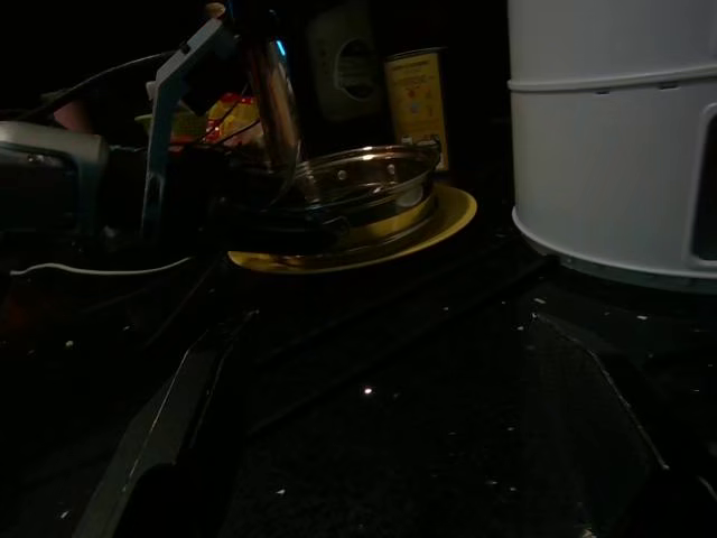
How far away from the viewer does the spot at x=271, y=467 sit? Answer in cm. Answer: 18 centimeters
how far is it the spot at x=456, y=518 to the spot at x=556, y=215
Answer in cm. Answer: 20 centimeters
How much depth separates the spot at x=556, y=215 from the spot at x=394, y=139? Answer in cm. Answer: 31 centimeters
dist the spot at x=496, y=346 to the spot at x=394, y=139? Answer in cm. Answer: 42 centimeters
From this vantage point, how far off is the spot at x=496, y=346? Answer in cm. Answer: 23 centimeters
Find the real distance, not the image one, between the spot at x=638, y=216 and the spot at x=360, y=498. Answer in cm. Answer: 20 centimeters
